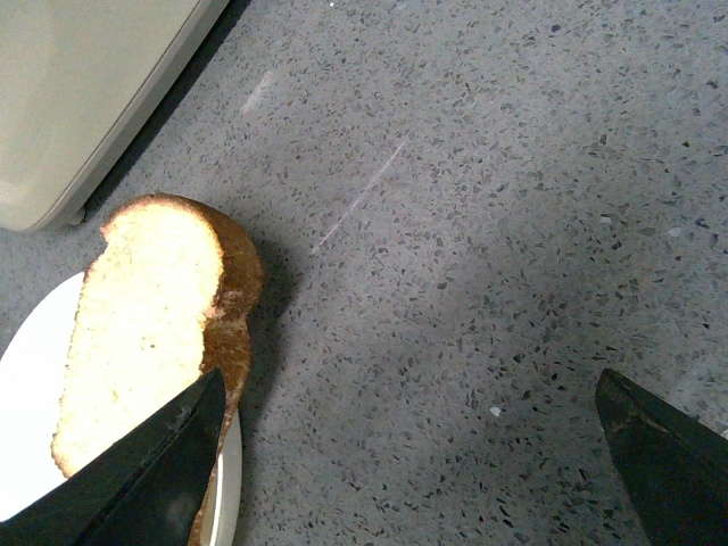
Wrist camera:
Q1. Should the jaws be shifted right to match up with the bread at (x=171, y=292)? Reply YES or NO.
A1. NO

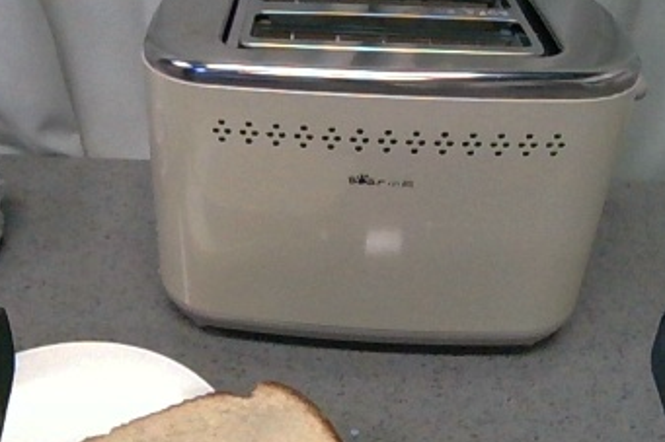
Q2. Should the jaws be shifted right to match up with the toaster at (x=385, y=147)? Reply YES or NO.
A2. YES

